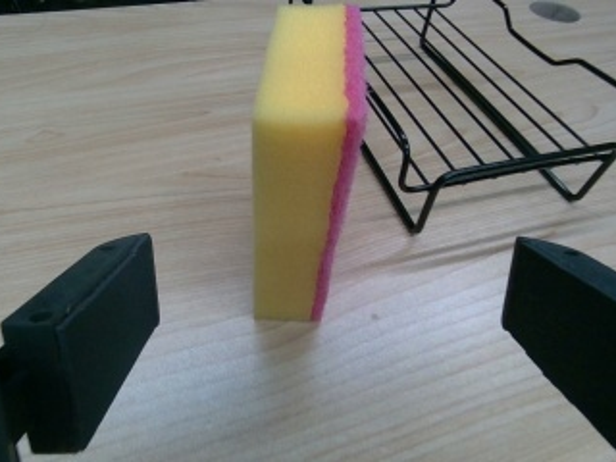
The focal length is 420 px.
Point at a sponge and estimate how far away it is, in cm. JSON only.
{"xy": [305, 164], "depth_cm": 11.7}
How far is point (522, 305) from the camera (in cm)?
9.1
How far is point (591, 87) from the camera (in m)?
0.333
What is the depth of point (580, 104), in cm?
31.6
